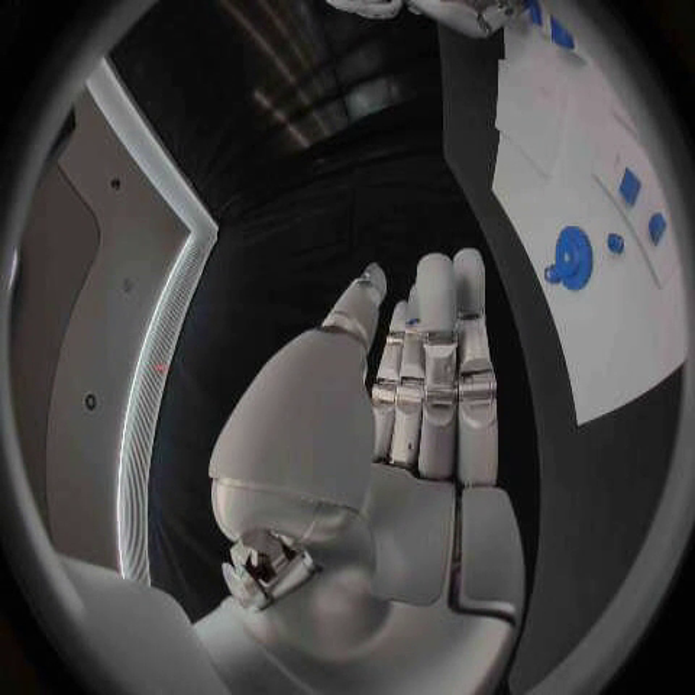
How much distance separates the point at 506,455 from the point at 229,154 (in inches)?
75.83

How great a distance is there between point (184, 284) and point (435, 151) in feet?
6.05

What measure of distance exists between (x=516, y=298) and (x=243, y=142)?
5.260 ft

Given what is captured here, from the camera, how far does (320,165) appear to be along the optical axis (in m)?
1.08

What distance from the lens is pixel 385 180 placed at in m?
0.89

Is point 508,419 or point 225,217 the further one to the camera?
point 225,217

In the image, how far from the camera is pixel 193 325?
1069mm

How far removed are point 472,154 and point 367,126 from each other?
0.92 metres

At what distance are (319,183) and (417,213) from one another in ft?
2.22

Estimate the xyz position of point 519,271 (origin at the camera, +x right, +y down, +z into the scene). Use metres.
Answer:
(0.312, -0.114, 0.276)

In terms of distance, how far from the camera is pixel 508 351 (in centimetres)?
46.5

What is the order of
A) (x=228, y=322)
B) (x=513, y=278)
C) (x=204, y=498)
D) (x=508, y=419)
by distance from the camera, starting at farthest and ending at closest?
1. (x=228, y=322)
2. (x=204, y=498)
3. (x=508, y=419)
4. (x=513, y=278)

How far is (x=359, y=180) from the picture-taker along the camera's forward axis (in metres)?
0.95

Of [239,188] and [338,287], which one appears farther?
[239,188]

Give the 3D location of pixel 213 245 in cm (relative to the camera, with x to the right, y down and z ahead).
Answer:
(-114.9, -68.5, 132.1)

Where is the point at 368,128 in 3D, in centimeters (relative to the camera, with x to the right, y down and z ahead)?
(10.5, -107.7, 91.3)

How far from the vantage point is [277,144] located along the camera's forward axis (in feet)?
3.20

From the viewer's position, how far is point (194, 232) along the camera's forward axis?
1.16 meters

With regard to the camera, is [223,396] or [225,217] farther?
[225,217]

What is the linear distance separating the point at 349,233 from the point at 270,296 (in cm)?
43.8

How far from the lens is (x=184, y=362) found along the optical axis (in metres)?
0.99

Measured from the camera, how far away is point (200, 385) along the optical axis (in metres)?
0.88

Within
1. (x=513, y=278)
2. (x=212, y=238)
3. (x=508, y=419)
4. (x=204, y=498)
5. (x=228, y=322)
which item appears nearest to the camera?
(x=513, y=278)
